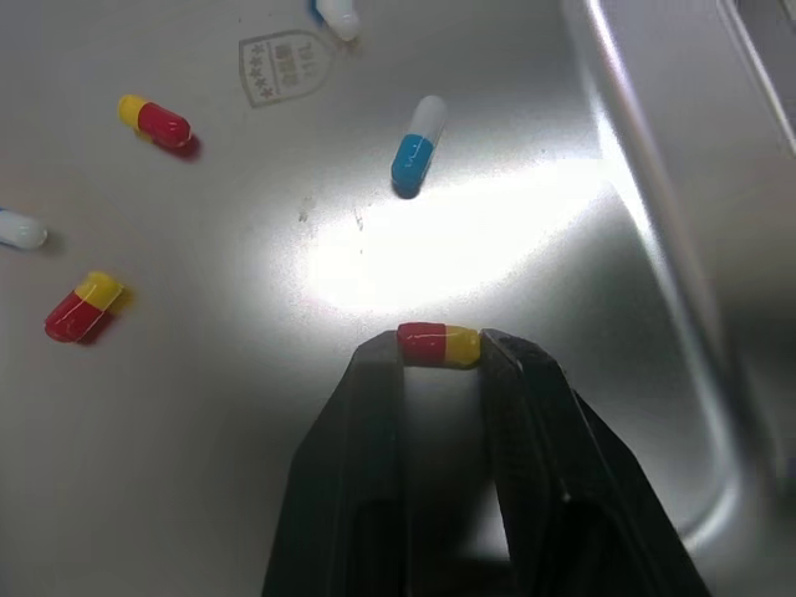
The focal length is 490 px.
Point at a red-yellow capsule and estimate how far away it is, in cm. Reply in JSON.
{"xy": [432, 345], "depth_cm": 9.8}
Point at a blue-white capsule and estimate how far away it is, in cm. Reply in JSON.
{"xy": [413, 158], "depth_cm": 10.7}
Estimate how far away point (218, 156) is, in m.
0.120
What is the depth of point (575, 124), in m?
0.115
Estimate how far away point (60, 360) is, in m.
0.111
